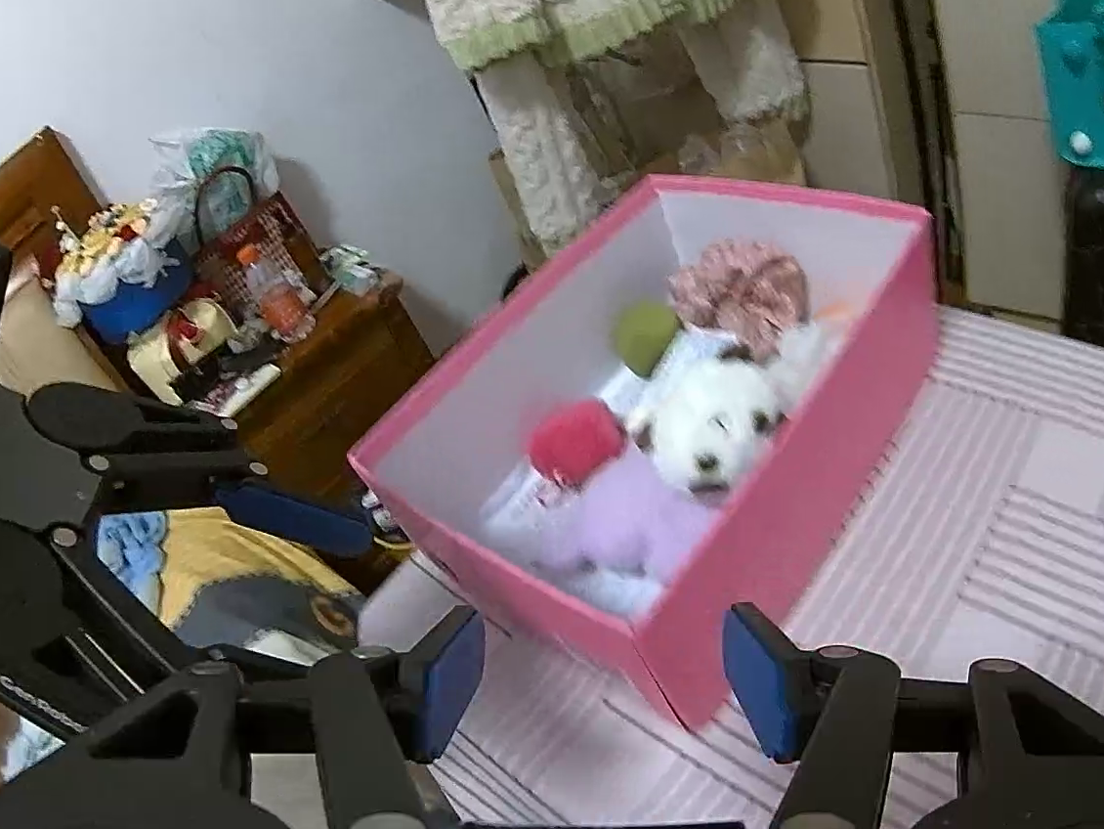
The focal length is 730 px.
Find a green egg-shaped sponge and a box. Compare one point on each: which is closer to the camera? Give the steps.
Green egg-shaped sponge: at (642, 334), depth ≈ 47.5 cm
Box: at (452, 440), depth ≈ 42.4 cm
Depths: 42.4 < 47.5
Closer: box
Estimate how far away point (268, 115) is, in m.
1.198
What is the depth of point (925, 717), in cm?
8.4
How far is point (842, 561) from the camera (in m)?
0.365
